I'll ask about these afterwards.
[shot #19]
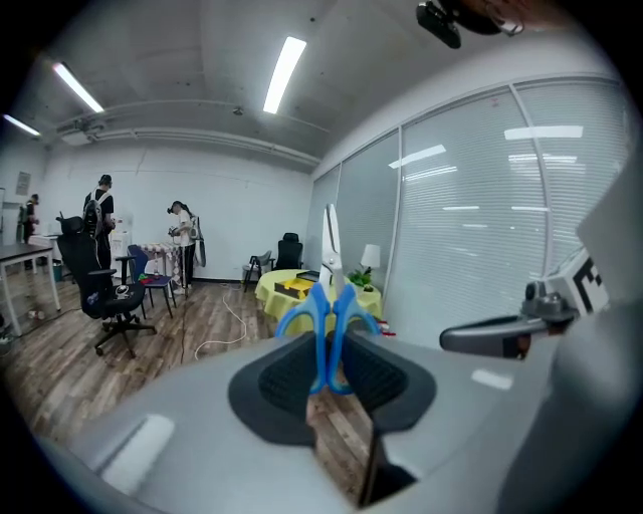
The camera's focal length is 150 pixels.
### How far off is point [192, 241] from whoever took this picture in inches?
Its depth is about 74.4 inches.

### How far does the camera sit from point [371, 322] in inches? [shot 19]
Its depth is about 4.2 inches.

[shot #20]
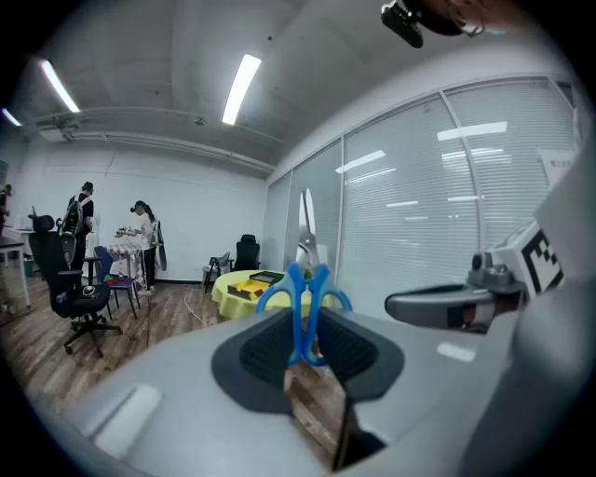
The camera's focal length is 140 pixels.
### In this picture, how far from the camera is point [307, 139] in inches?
I'd say 77.5 inches.

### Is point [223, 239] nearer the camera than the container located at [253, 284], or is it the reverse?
Looks like the container located at [253, 284].

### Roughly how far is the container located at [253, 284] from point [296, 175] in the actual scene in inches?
Roughly 71.0 inches in a straight line.

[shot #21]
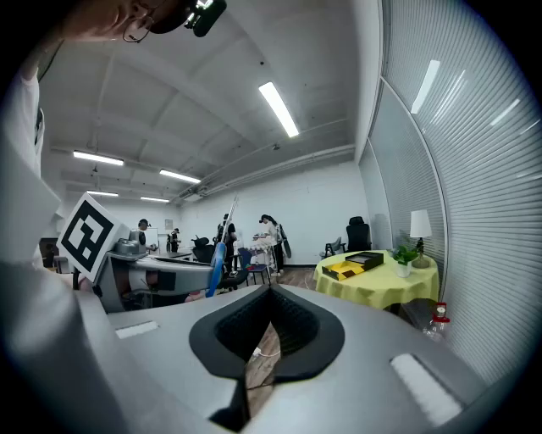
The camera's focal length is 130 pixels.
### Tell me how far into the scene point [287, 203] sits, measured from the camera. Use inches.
I'd estimate 141.1 inches.

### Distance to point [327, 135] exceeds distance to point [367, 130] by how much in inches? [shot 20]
My estimate is 18.7 inches.

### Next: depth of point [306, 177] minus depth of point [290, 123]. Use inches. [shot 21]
Around 59.2 inches, I think.

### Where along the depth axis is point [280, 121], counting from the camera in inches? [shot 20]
Close to 98.2 inches.

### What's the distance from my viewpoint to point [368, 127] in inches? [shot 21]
52.6 inches or so.

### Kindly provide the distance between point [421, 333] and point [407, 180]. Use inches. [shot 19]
About 49.6 inches, straight-line.

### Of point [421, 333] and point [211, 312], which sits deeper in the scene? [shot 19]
Point [211, 312] is the more distant one.

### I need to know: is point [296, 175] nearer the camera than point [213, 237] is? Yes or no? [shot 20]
yes

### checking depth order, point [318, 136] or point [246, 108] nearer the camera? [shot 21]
Should be point [246, 108].

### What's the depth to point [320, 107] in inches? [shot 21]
87.2 inches.

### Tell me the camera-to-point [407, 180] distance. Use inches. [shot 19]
Roughly 45.1 inches from the viewpoint.

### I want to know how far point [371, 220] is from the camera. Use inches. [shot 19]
The depth is 60.3 inches.

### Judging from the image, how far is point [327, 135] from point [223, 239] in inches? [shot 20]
approx 109.3 inches

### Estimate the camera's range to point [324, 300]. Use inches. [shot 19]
That's 4.3 inches.

